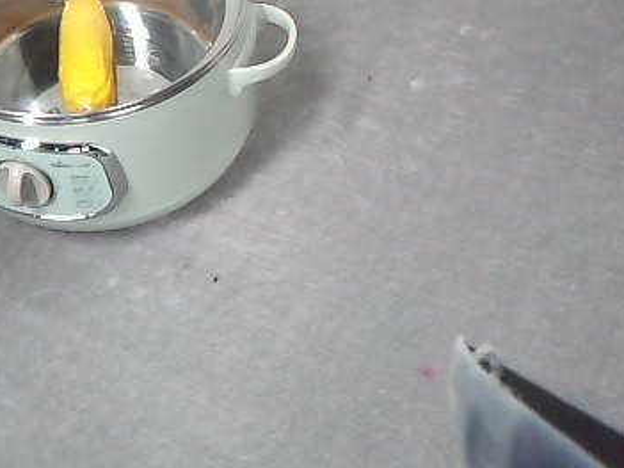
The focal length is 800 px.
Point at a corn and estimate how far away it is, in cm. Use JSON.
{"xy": [86, 50], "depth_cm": 58.8}
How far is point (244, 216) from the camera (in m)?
0.604
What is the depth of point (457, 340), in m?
0.536
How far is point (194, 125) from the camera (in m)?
0.526
